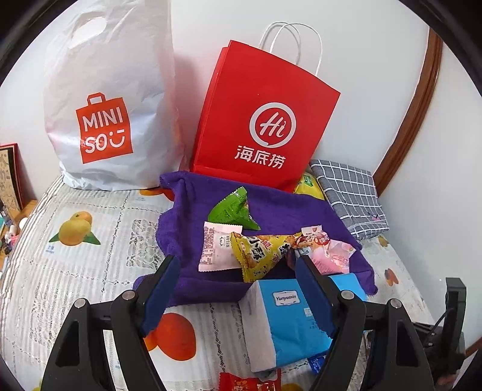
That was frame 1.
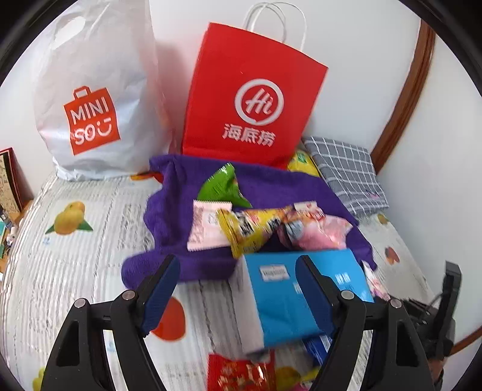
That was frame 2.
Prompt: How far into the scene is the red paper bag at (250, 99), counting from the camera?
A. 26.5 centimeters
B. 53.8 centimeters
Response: A

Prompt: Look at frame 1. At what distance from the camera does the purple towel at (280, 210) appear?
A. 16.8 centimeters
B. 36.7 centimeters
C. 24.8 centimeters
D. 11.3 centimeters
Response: B

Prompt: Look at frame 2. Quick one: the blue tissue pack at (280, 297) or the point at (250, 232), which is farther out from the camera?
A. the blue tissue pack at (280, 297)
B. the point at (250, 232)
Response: B

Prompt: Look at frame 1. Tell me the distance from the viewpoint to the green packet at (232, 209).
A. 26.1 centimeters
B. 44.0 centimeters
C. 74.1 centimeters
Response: A

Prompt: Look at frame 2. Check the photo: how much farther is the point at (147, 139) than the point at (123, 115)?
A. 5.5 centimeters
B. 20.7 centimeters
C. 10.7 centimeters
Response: A

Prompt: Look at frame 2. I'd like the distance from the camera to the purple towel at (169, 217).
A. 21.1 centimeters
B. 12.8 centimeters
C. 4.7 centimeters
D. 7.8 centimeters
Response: A

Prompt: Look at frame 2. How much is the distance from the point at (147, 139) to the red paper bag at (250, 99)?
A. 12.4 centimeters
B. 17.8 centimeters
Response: B

